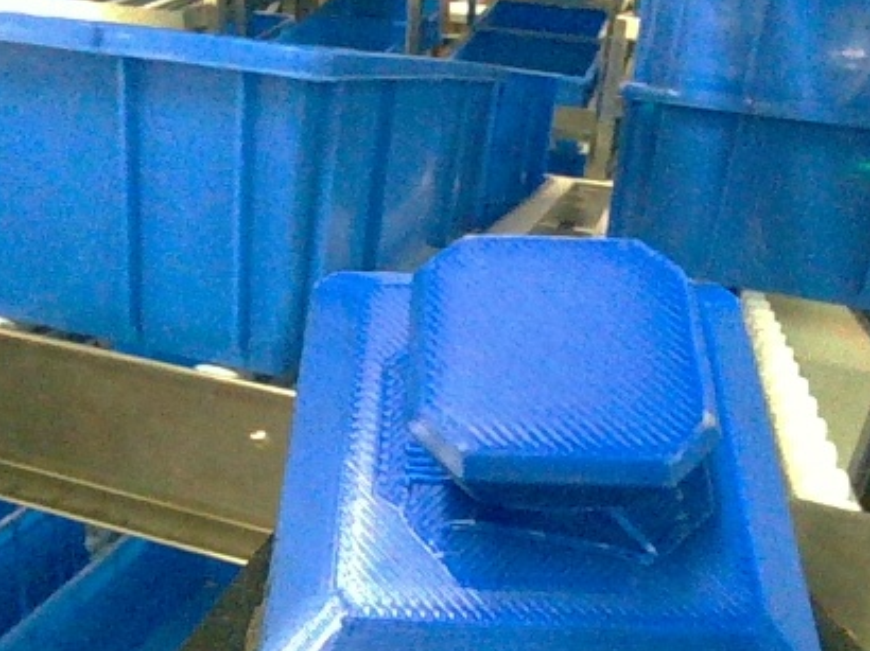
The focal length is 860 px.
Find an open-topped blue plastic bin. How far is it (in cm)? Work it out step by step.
Location: (550, 529)
Edges: (276, 534), (792, 534)
Size in the image = 792 - 276 = 516 px
Real size ~ 4.2 cm
Distance from the camera = focal length * real size / size in the image = 860 * 4.2 / 516 = 7.0 cm
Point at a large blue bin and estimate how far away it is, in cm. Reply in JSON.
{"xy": [145, 189], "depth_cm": 44.4}
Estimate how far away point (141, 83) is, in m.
0.42
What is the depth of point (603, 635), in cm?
6.3
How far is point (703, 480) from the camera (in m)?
0.07
